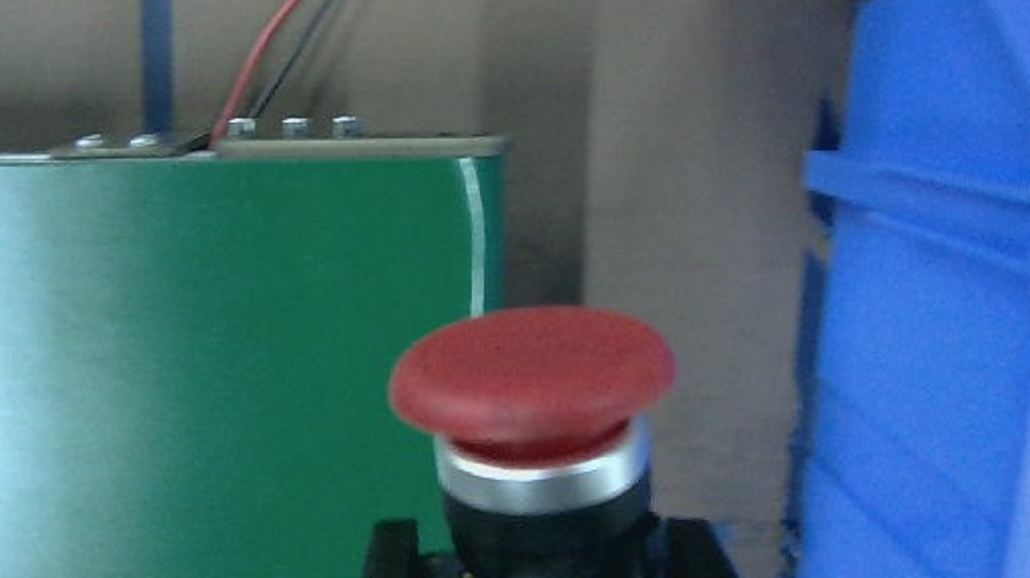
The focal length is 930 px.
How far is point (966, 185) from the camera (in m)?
0.243
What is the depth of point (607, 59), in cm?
33.0
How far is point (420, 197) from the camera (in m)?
0.263
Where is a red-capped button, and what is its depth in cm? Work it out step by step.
Location: (541, 384)
Edge pixels: (390, 386), (669, 386)
Apparent span = 669 - 390 = 279 px
True span ≈ 4.3 cm
Distance from the camera = focal length * true span / apparent span = 930 * 4.3 / 279 = 14.3 cm
